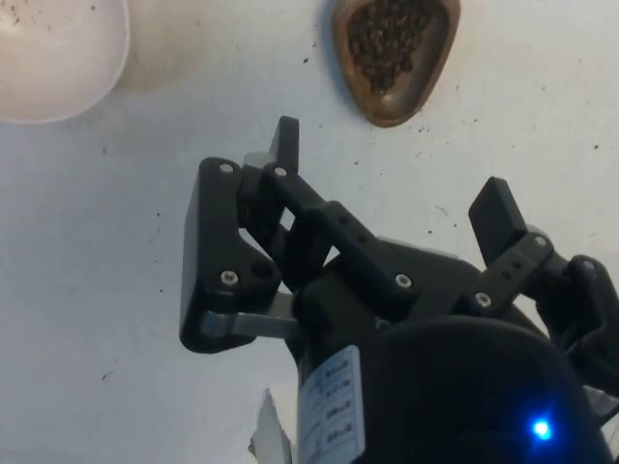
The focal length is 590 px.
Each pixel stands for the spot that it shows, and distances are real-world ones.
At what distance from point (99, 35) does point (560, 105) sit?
306 millimetres

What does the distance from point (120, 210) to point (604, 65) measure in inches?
13.88

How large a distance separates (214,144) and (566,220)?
29.1 centimetres

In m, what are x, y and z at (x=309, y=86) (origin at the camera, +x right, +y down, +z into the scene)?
(-0.002, -0.103, 0.387)

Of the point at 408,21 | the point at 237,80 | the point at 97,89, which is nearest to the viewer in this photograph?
the point at 97,89

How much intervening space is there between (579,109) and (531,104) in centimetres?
3.7

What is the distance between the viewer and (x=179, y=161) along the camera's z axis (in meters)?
0.415

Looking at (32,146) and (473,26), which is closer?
(473,26)

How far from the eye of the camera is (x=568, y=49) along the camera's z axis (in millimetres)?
388

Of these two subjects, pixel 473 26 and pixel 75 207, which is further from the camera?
pixel 75 207

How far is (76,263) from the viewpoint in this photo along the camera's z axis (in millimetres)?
466

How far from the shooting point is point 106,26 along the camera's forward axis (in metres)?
0.338

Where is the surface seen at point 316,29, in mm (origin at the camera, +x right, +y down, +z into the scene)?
(3, -131, 364)

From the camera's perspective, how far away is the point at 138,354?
543 millimetres

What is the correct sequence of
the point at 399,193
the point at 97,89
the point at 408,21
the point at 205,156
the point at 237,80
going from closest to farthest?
1. the point at 97,89
2. the point at 408,21
3. the point at 237,80
4. the point at 205,156
5. the point at 399,193

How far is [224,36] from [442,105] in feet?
0.503

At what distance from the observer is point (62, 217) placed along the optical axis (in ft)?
1.433

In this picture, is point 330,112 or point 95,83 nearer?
point 95,83

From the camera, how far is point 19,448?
621 mm

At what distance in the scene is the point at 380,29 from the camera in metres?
0.357

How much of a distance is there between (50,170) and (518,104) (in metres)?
0.327

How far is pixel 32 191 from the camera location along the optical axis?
42.0 centimetres

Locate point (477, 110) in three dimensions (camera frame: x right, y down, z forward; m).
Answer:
(0.115, -0.092, 0.411)
